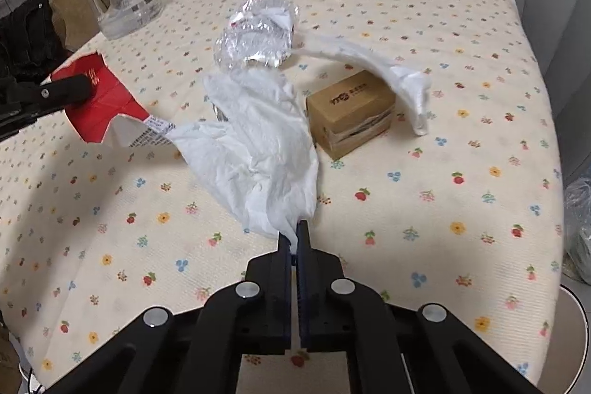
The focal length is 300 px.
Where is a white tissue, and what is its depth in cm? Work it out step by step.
Pixel: (258, 161)
Edges: (213, 196), (303, 111)
Apparent size = √((303 - 213)² + (196 - 111)²) = 124 px
Actual size ≈ 6.4 cm
Distance = focal length · actual size / apparent size = 300 · 6.4 / 124 = 15.5 cm
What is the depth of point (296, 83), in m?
0.225
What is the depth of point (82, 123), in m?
0.160
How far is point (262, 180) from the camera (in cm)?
13.8
